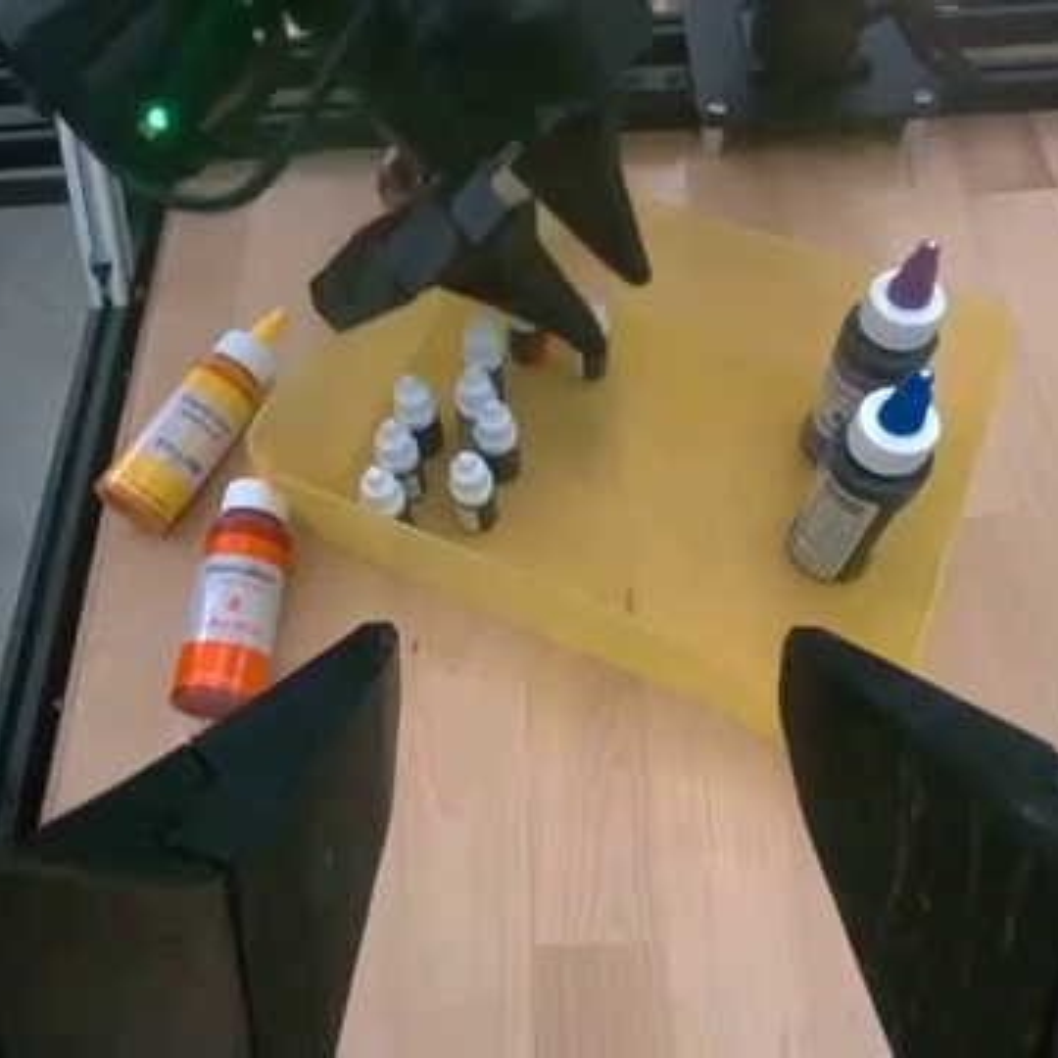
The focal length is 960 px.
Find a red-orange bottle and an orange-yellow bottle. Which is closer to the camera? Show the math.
Red-orange bottle: pixel (245, 598), depth ≈ 36.8 cm
Orange-yellow bottle: pixel (192, 421), depth ≈ 41.3 cm
Compare the depths: 36.8 < 41.3
Answer: red-orange bottle
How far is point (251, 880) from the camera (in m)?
0.06
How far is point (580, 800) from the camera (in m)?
0.35
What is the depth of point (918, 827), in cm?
7.8
